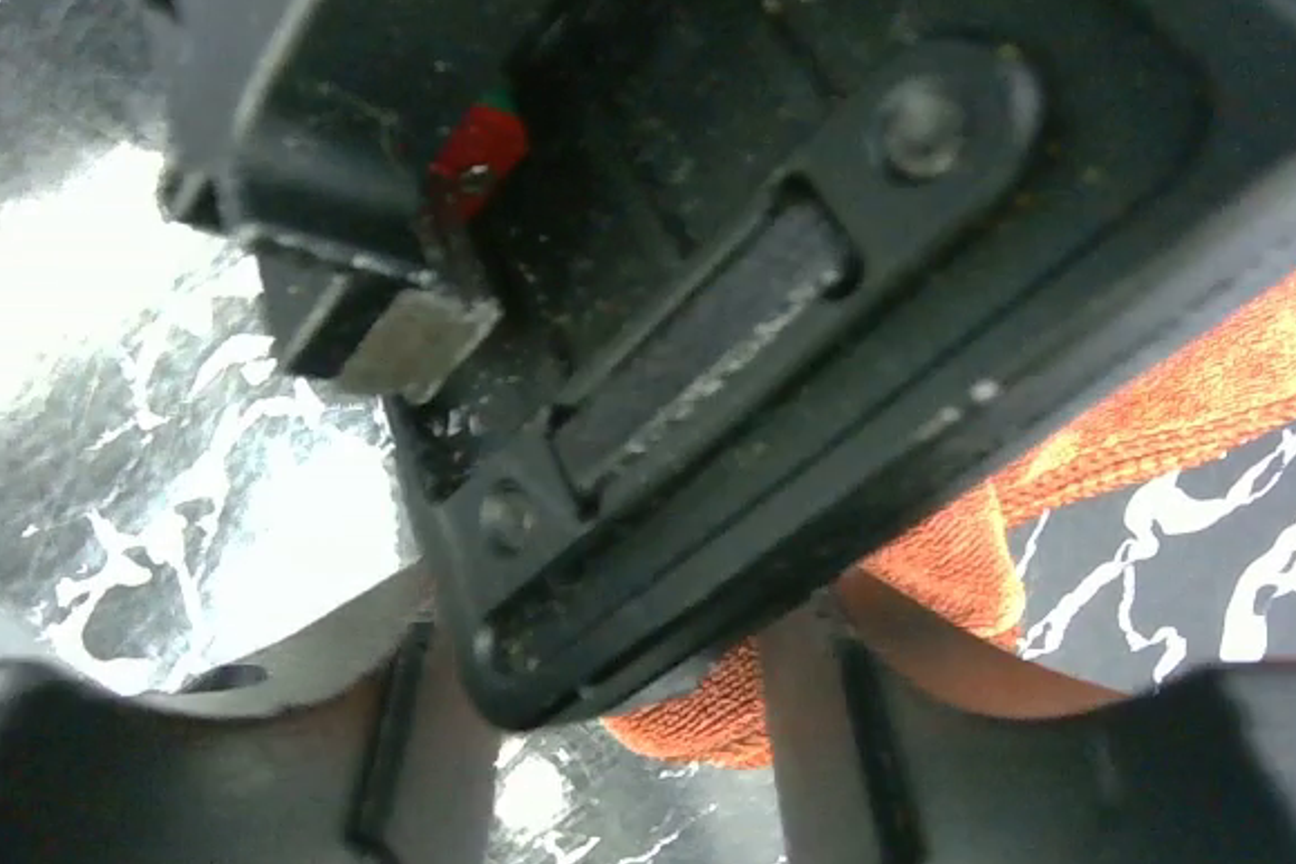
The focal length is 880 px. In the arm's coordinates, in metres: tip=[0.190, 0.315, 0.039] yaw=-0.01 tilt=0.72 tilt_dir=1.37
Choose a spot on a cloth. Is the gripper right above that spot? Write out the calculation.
Cloth: pixel (1265, 370)
Where the gripper would land: (607, 475)
Error right in the image ≈ 0.140 m
Error up in the image ≈ 0.018 m
Image right, in the arm's axes = (cos(yaw), sin(yaw)) = (cos(-0.01), sin(-0.01)) = (1.000, -0.010)
Image up, in the arm's axes = (-sin(yaw), cos(yaw)) = (0.010, 1.000)
Move = error right * image right + error up * image up = 0.140 * (1.000, -0.010) + 0.018 * (0.010, 1.000) = (0.140, 0.017) m
Goal = tip + move = (0.190, 0.315) + (0.140, 0.017) = (0.330, 0.332) m
Distance to move = sqrt(0.140^2 + 0.017^2) = 0.141 m
Lined up (within 0.02 m)? 0.141 >= 0.02, so no
